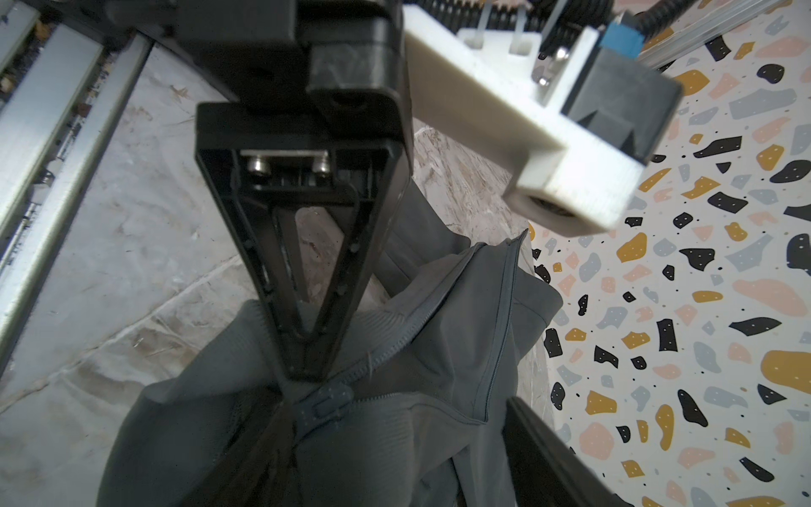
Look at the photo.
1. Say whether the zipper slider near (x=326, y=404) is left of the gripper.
Yes
